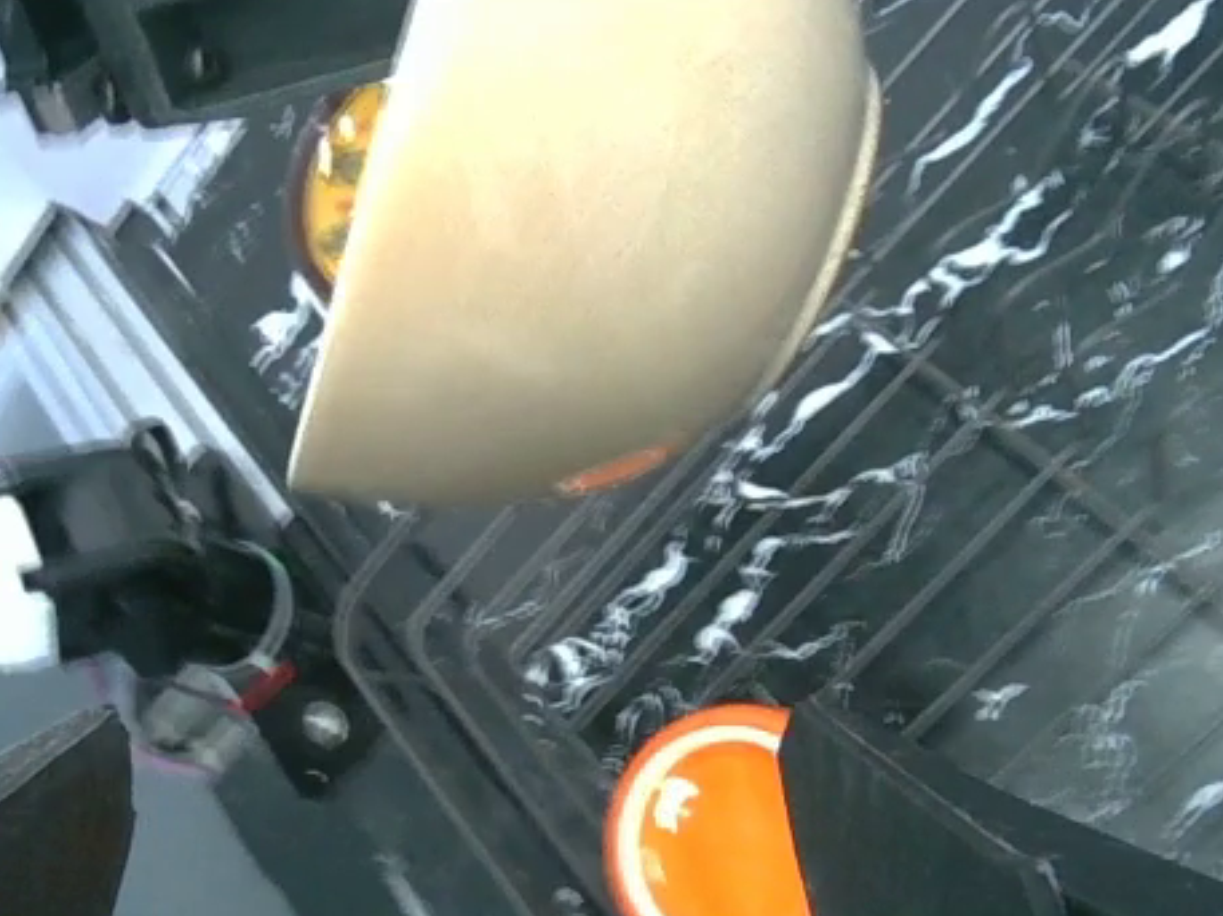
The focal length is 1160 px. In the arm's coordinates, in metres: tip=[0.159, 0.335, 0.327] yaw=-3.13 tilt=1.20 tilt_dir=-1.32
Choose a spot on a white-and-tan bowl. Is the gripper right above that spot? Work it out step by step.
White-and-tan bowl: at (584, 186)
Going straight down, the gripper lands at: (925, 816)
Gap right in the image ≈ 0.034 m (as if seen from straight overhead; perspective puts the point's pixel left of the landing spot)
Gap up in the image ≈ 0.051 m
Image right, in the arm's axes = (cos(yaw), sin(yaw)) = (cos(-3.13), sin(-3.13)) = (-1.000, -0.012)
Image up, in the arm's axes = (-sin(yaw), cos(yaw)) = (0.012, -1.000)
Move = gap right × image right + gap up × image up = 0.034 × (-1.000, -0.012) + 0.051 × (0.012, -1.000) = (-0.033, -0.051) m
New position = tip + move = (0.159, 0.335) + (-0.033, -0.051) = (0.126, 0.284) m
Distance to move = √((-0.033)² + (-0.051)²) = 0.061 m
Lined up (within 0.02 m)? 0.061 ≥ 0.02, so no
